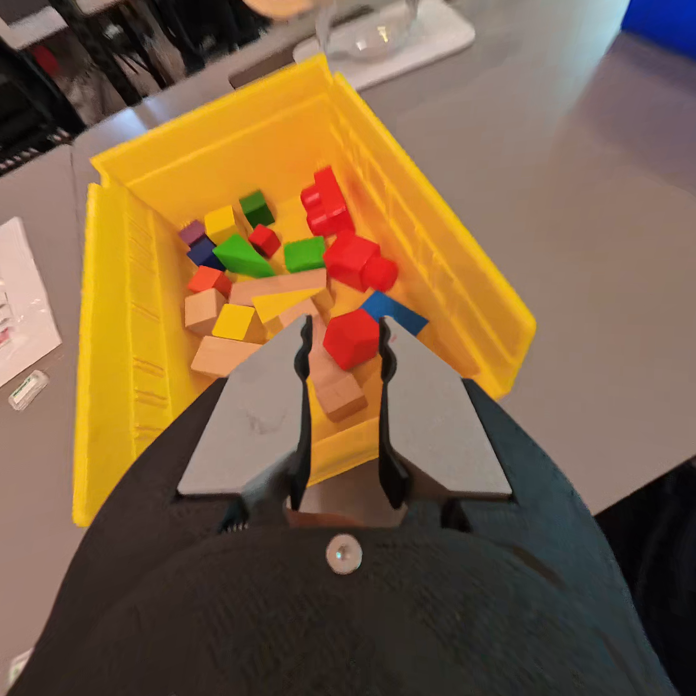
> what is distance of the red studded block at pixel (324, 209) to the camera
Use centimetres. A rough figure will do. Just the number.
27
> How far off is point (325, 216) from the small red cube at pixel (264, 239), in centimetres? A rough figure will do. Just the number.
6
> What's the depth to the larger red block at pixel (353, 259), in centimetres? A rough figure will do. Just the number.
24
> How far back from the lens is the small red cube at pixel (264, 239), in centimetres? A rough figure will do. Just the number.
28
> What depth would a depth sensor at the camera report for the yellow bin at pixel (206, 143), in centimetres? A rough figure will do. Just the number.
26
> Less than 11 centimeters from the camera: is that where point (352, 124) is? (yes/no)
no
